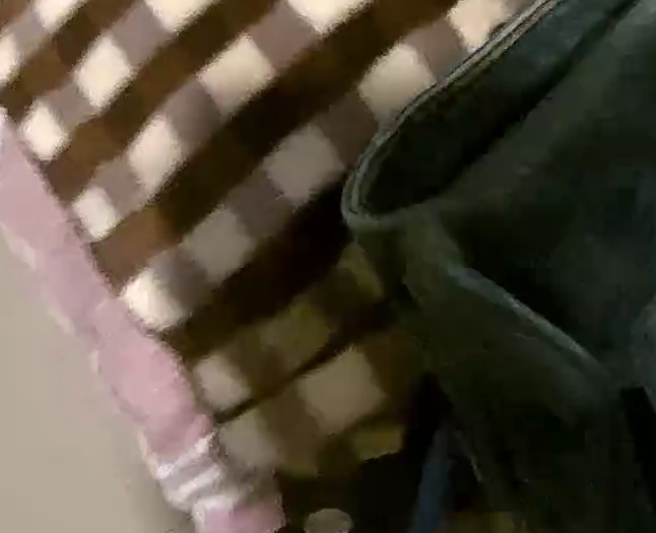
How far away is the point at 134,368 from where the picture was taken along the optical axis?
0.652ft

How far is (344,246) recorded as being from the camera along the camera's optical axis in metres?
0.165

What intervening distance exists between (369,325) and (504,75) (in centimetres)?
7.5

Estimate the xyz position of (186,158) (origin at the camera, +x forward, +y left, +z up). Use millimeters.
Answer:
(170, 41, 29)

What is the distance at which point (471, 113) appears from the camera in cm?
13.4

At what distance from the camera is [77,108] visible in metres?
0.176

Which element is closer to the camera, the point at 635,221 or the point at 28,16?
the point at 635,221

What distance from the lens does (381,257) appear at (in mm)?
130

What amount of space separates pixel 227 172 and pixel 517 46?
8.3 centimetres

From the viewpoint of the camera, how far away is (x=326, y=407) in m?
0.173

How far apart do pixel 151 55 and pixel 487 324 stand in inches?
4.82

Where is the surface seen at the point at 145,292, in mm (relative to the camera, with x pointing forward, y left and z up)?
(177, 54, -8)

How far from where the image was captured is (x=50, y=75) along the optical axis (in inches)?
6.95

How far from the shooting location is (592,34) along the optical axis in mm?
124

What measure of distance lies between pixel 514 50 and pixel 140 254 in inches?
4.59

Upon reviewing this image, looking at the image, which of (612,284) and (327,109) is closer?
(612,284)

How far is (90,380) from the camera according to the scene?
22.4 cm

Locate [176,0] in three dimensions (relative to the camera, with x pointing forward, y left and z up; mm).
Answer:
(167, 49, 75)

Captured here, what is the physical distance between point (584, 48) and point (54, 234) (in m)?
0.170

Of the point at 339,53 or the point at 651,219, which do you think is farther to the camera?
the point at 339,53

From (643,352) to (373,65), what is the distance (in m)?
0.101
